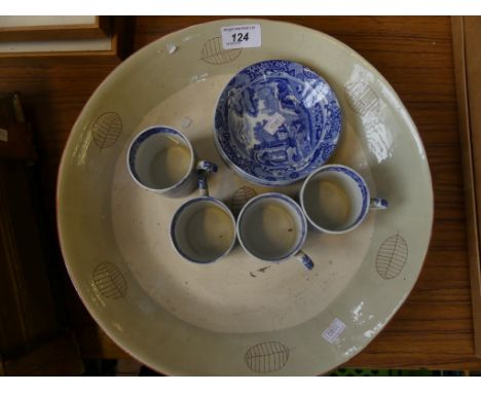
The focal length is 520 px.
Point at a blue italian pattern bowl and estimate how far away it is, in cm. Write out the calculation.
Pixel: (276, 122)
Endpoints: (220, 153), (333, 92)
Apparent size = sqrt((333 - 220)^2 + (153 - 92)^2) = 128 px
True size ≈ 12.7 cm
Depth = focal length * true size / apparent size = 520 * 12.7 / 128 = 51.6 cm
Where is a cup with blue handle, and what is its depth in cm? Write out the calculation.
Pixel: (202, 226)
Endpoints: (202, 262), (204, 166)
Apparent size = sqrt((204 - 202)^2 + (262 - 166)^2) = 96 px
True size ≈ 9.0 cm
Depth = focal length * true size / apparent size = 520 * 9.0 / 96 = 48.8 cm
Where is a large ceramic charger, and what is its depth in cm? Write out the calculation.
Pixel: (239, 285)
Endpoints: (58, 186), (424, 248)
Apparent size = sqrt((424 - 58)^2 + (248 - 186)^2) = 371 px
True size ≈ 35.3 cm
Depth = focal length * true size / apparent size = 520 * 35.3 / 371 = 49.5 cm
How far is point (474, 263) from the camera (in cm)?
51.9
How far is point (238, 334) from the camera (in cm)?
48.7
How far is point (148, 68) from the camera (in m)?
0.512
